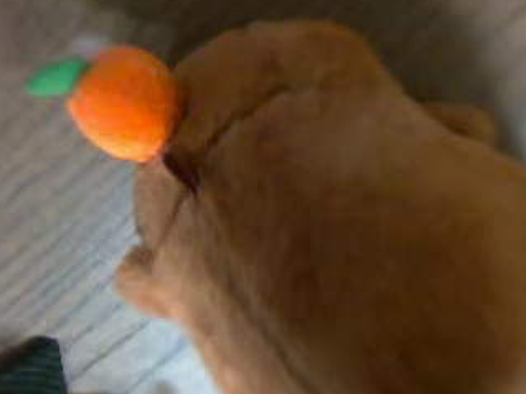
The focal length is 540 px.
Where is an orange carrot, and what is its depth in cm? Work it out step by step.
Location: (124, 101)
Edges: (72, 58), (169, 136)
Size in pixels = sqrt((169 - 72)^2 + (136 - 58)^2) = 124 px
Physical size ≈ 2.1 cm
Distance = focal length * physical size / size in pixels = 540 * 2.1 / 124 = 9.1 cm
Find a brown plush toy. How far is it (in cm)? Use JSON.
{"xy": [360, 259], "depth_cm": 8.6}
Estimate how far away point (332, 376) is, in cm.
8.2
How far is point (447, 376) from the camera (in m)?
0.081
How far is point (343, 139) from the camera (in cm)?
9.3
